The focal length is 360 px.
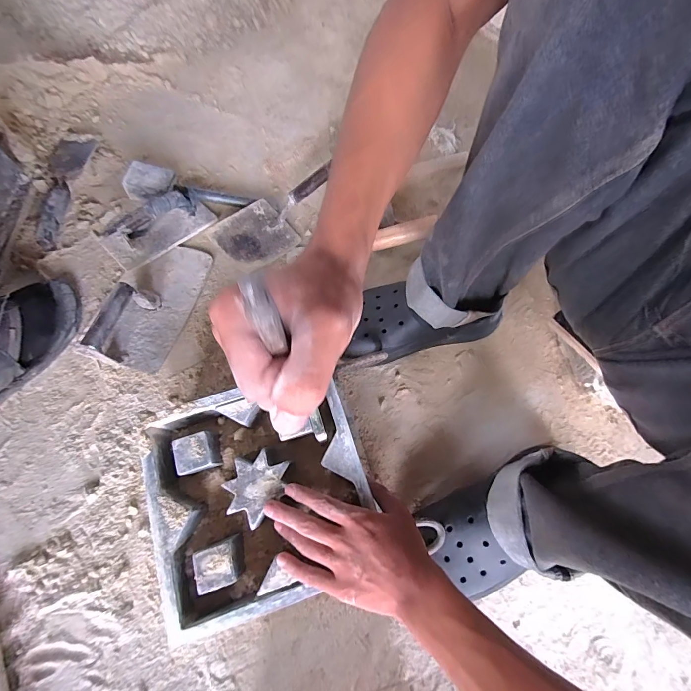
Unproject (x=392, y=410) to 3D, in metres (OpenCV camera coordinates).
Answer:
(0.072, 0.100, 0.549)

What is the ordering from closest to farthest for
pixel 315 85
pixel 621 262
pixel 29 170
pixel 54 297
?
pixel 621 262, pixel 54 297, pixel 29 170, pixel 315 85

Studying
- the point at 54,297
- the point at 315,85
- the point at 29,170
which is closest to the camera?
the point at 54,297

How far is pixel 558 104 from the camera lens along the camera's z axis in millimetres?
204

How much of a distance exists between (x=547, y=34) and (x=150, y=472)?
0.476 meters

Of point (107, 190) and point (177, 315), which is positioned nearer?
point (177, 315)

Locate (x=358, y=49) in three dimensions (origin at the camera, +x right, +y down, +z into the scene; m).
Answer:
(0.030, -0.687, 0.827)

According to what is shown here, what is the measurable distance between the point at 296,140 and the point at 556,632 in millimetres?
935

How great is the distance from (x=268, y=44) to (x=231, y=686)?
3.870ft

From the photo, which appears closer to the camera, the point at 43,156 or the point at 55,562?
the point at 55,562

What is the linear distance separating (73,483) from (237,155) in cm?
64.6

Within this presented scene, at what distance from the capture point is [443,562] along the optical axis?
423mm

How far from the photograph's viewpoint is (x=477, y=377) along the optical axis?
55.4 centimetres

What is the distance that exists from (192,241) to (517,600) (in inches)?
28.86

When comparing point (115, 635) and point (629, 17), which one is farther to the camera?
point (115, 635)

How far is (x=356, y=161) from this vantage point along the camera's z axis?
22.6 cm

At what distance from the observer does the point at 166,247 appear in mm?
613

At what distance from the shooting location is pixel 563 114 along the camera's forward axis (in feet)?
0.676

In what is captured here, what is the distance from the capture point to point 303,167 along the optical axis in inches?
29.01

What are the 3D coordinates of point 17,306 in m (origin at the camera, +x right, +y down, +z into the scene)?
(-0.487, -0.058, 0.524)

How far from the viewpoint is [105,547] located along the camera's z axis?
0.470 m

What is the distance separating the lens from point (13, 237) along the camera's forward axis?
60.6 centimetres

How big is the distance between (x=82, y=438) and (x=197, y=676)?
34.7 cm
